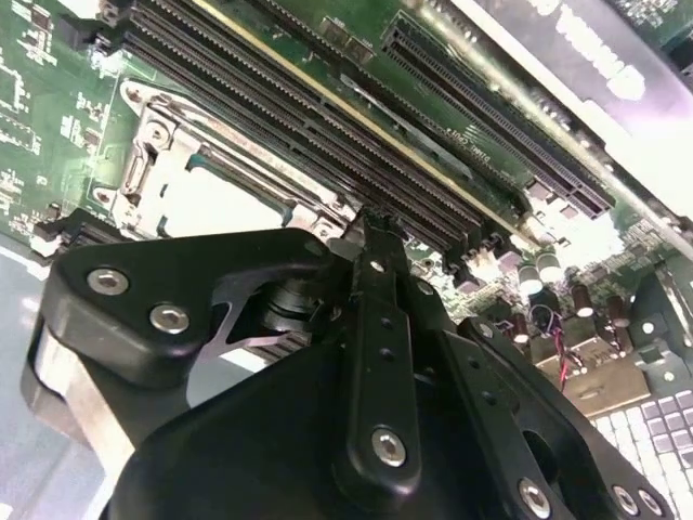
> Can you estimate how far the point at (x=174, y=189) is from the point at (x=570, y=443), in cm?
14.9 centimeters.
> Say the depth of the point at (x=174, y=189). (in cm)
16.3 centimeters.
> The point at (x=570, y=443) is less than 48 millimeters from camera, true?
Nope.
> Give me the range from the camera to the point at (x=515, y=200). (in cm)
14.3 centimeters.
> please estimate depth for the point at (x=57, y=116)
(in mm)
157 millimeters.
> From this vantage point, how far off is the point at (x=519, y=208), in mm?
140 millimeters.
